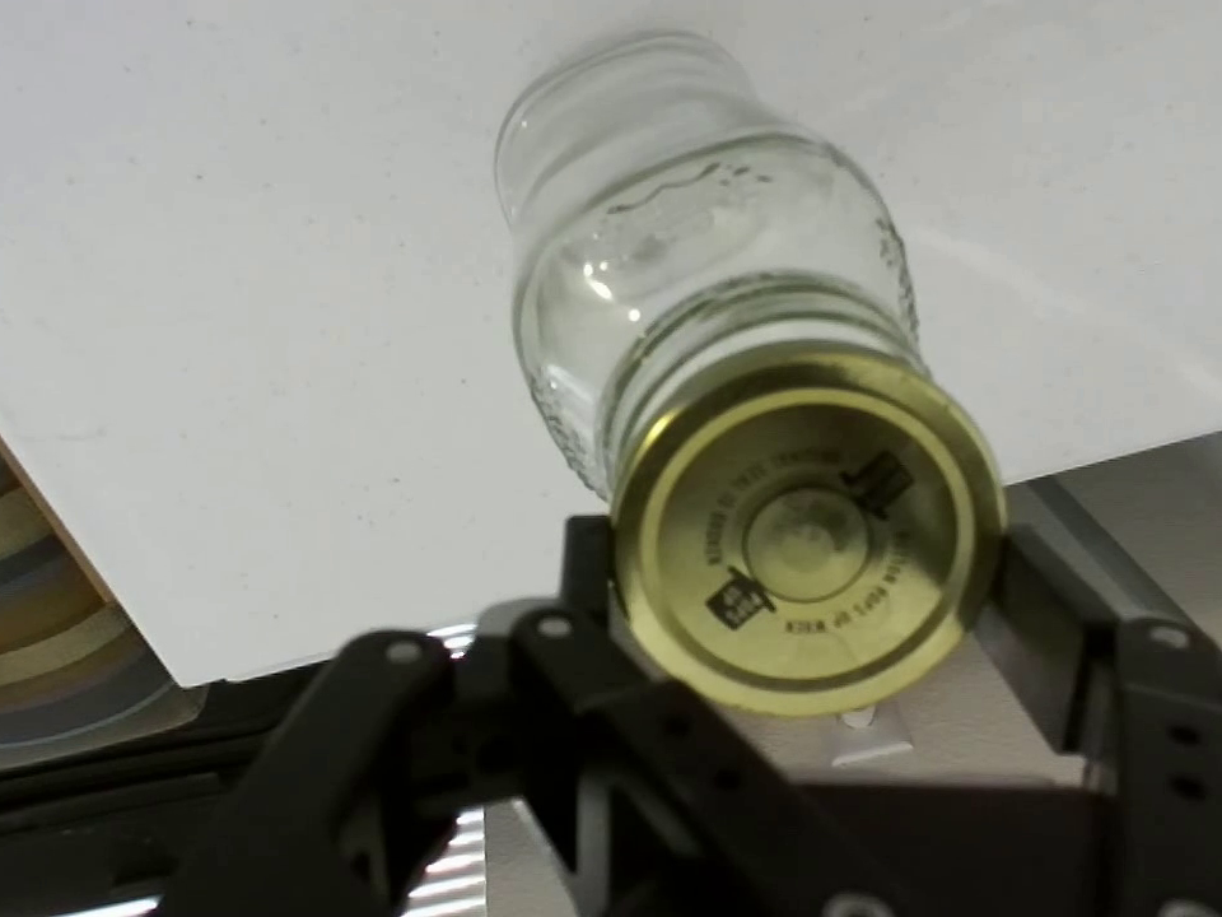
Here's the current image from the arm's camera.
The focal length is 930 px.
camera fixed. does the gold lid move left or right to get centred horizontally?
left
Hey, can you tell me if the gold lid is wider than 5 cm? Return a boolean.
true
